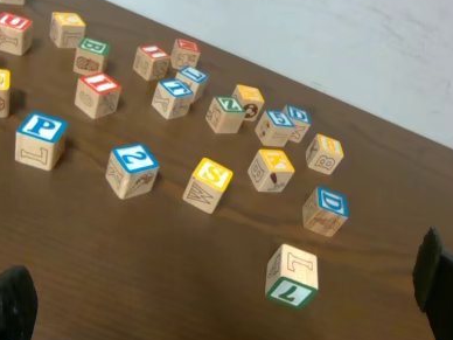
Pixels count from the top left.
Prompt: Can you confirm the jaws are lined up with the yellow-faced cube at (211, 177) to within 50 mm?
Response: No.

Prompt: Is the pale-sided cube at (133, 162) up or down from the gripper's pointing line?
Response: You'd move down.

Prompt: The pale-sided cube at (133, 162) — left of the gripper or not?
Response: Yes.

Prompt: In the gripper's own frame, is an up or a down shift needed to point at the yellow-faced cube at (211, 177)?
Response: Move the gripper down.

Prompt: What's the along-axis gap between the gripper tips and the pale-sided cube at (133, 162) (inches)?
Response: 7.7 in in the pointing direction.

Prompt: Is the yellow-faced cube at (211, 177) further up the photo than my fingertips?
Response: Yes.

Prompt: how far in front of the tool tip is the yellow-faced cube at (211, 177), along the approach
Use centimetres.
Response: Approximately 21.1 cm.

